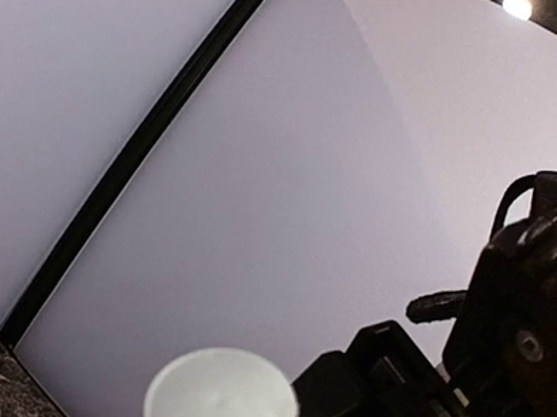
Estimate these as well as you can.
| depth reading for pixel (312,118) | 761mm |
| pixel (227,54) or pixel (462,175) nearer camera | Pixel (462,175) |
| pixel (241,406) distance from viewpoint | 62mm |
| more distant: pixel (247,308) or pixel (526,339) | Pixel (247,308) |
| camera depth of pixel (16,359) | 702mm |
